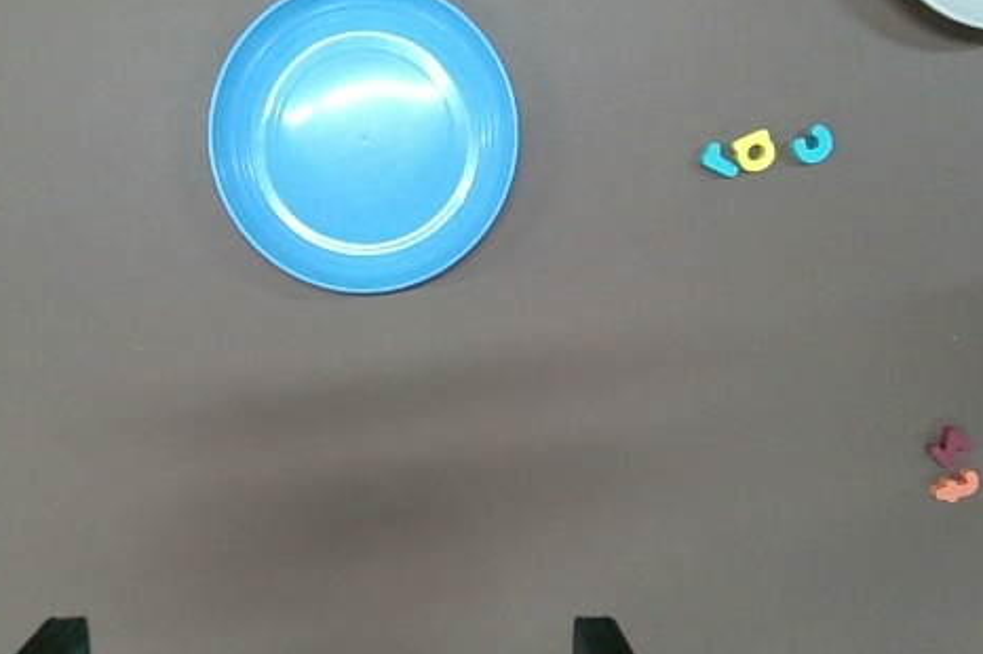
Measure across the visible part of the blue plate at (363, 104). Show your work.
True span ~ 19.8 cm
Edges: (209, 135), (517, 135)
Apparent span = 517 - 209 = 308 px
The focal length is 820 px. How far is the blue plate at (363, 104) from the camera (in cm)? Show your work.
Depth = focal length * true span / apparent span = 820 * 19.8 / 308 = 52.7 cm
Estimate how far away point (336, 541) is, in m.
0.590
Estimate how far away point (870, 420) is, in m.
0.574
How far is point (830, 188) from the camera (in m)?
0.548
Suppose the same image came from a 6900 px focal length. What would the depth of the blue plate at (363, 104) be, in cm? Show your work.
Depth = focal length * true span / apparent span = 6900 * 19.8 / 308 = 443.6 cm
